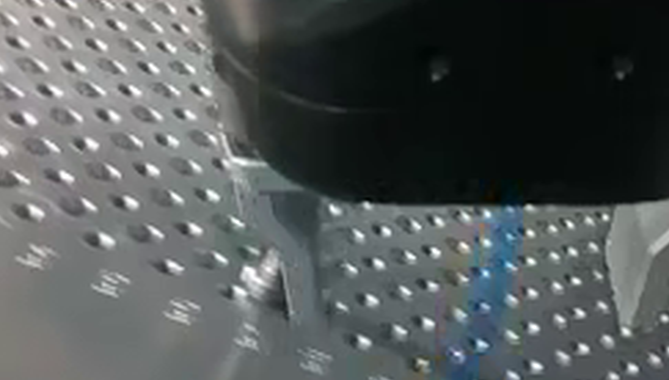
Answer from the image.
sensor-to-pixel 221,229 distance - 10.8 inches
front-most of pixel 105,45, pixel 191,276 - Pixel 191,276
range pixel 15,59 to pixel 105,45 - 1.5 inches
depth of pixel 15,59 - 11.9 inches
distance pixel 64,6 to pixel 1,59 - 2.0 inches
